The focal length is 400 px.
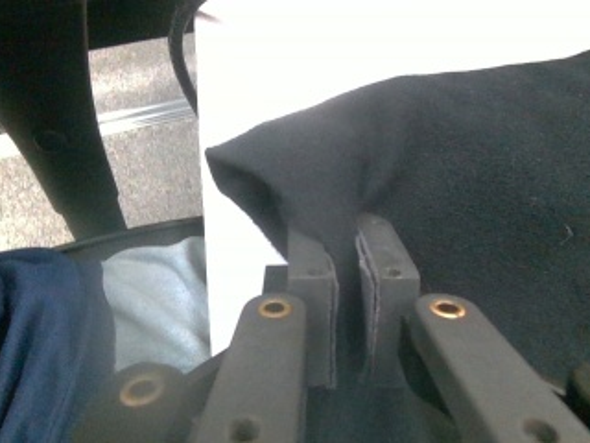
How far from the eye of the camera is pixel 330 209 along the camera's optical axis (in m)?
0.10

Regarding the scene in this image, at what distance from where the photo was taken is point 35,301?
210mm

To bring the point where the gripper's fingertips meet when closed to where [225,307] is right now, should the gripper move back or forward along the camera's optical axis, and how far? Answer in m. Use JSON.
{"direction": "forward", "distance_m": 0.042}

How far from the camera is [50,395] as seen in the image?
18.1 centimetres

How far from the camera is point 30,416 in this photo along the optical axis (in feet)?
0.57

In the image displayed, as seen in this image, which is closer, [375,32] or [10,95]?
[375,32]

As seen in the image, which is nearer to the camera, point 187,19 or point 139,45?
point 187,19

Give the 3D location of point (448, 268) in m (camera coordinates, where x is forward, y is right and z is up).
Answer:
(0.128, 0.049, -0.015)

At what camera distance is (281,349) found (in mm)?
61

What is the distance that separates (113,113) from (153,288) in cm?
118.1

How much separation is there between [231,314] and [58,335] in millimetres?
107

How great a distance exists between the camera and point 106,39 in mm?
1250

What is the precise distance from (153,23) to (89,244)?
3.559 feet

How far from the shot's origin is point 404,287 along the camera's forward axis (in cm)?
7.6

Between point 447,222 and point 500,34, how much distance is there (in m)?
0.17

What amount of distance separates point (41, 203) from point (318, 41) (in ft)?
3.60

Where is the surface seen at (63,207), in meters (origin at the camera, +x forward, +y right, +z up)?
(0.404, -0.233, 0.014)

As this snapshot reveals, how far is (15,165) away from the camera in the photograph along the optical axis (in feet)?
3.84

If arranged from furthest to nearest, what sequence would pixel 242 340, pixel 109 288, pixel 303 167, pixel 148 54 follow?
pixel 148 54 → pixel 109 288 → pixel 303 167 → pixel 242 340

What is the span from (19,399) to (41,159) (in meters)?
0.24

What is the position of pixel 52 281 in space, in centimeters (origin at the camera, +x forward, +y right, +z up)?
(22.9, -13.8, -3.4)

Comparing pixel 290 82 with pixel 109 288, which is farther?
pixel 109 288

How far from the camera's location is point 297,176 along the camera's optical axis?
106 millimetres

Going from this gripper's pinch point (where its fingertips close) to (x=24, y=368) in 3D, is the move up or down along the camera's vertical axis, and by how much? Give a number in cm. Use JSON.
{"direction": "down", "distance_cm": 6.2}

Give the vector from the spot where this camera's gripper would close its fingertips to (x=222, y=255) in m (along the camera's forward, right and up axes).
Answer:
(0.054, -0.040, -0.008)

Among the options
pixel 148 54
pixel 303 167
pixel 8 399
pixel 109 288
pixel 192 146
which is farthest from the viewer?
pixel 148 54

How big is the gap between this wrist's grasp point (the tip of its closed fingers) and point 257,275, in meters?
0.06
